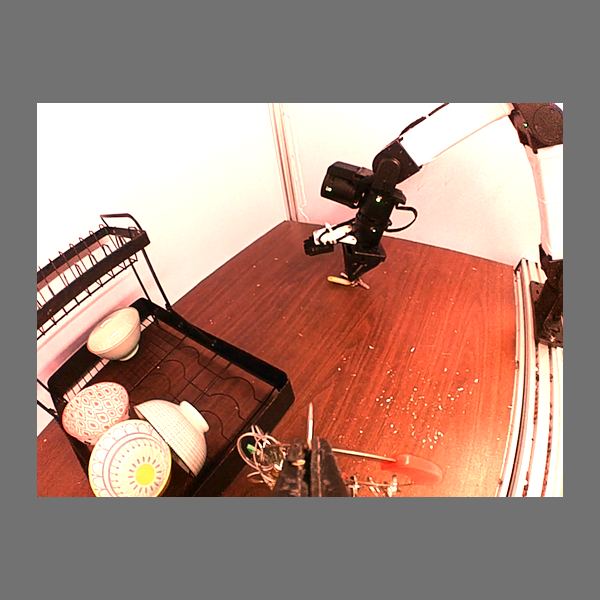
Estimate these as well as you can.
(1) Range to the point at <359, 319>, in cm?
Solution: Roughly 49.4 centimetres.
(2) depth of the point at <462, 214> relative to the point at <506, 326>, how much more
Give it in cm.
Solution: Roughly 18.7 centimetres.
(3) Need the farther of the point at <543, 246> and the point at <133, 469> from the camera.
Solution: The point at <543, 246>.
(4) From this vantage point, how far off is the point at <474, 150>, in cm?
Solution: Roughly 49.5 centimetres.
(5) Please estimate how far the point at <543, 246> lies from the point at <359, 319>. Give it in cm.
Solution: Roughly 37.4 centimetres.
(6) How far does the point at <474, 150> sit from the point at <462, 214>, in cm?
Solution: Roughly 17.4 centimetres.
